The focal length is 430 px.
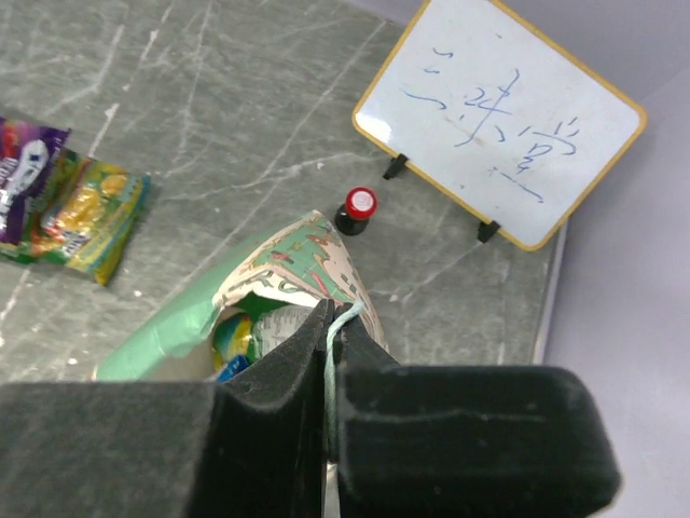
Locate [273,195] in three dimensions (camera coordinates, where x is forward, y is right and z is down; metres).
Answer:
(0.531, -0.100, -0.075)

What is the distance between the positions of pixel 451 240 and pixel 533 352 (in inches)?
7.15

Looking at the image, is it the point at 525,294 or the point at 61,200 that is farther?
the point at 525,294

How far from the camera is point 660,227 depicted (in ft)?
1.586

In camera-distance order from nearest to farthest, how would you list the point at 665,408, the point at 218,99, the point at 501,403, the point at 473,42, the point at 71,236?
the point at 501,403, the point at 665,408, the point at 71,236, the point at 473,42, the point at 218,99

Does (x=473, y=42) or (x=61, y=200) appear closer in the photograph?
(x=61, y=200)

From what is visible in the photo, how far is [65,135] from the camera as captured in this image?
44.6 cm

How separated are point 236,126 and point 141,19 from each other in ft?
0.628

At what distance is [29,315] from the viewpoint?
0.452 m

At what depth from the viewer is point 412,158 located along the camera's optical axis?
0.541m

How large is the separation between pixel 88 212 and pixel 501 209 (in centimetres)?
48.4

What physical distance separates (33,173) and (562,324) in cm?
66.5

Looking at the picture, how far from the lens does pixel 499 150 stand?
52.7 centimetres

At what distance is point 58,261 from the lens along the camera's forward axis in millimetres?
444

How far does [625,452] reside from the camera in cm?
42.5

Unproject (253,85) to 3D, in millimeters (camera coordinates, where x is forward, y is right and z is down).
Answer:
(557, -131, -224)

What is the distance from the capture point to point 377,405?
40 mm

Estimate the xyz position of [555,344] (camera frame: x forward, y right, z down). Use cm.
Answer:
(58.5, 28.2, 12.3)

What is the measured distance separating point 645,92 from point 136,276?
71.3 cm

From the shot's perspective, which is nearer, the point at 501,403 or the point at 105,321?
the point at 501,403

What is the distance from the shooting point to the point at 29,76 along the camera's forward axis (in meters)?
0.506

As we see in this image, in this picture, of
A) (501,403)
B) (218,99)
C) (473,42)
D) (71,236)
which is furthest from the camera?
(218,99)

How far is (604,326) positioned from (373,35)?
500 millimetres
